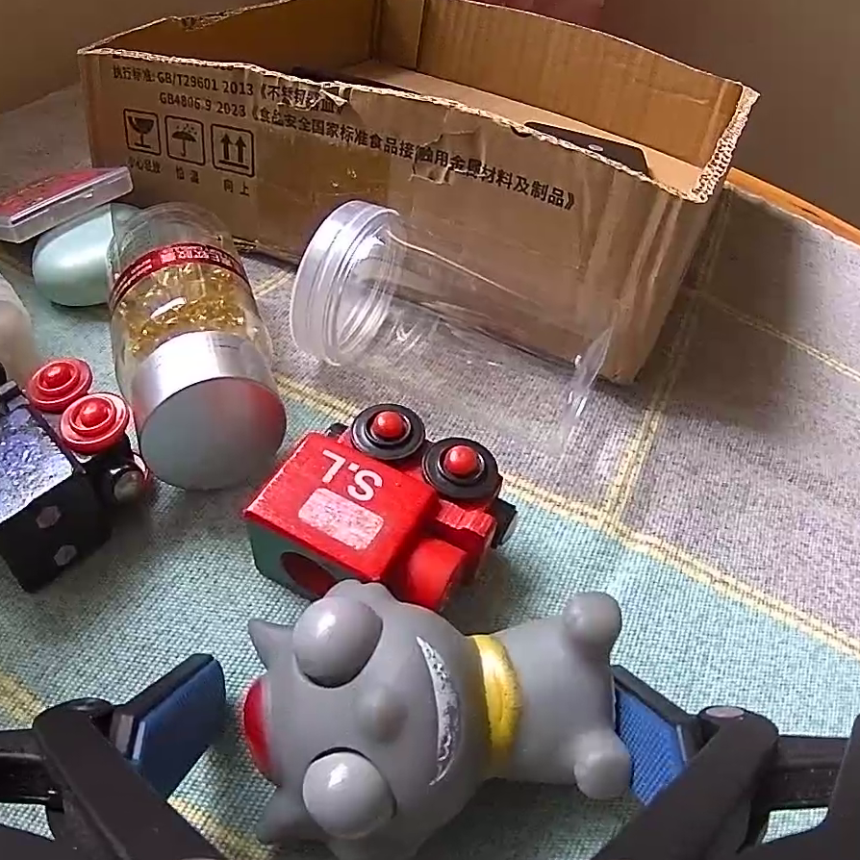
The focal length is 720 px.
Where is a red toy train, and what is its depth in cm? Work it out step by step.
Location: (372, 502)
Edge pixels: (294, 447), (464, 582)
Apparent size = √((464 − 294)² + (582 − 447)²) = 217 px
True size ≈ 5.1 cm
Depth = focal length × true size ÷ apparent size = 720 × 5.1 ÷ 217 = 16.9 cm
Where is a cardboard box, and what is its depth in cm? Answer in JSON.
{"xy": [228, 112], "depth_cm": 22.3}
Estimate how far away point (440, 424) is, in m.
0.221
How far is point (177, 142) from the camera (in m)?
0.243
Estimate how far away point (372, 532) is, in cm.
15.8
